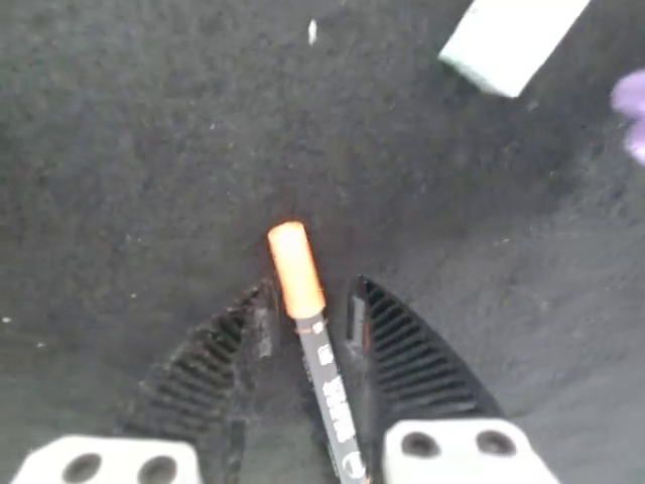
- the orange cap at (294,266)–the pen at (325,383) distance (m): 0.038
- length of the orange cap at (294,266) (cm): 2.8
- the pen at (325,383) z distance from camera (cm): 13.6
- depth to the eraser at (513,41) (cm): 9.8
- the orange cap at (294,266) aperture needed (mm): 11
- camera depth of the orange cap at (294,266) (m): 0.125
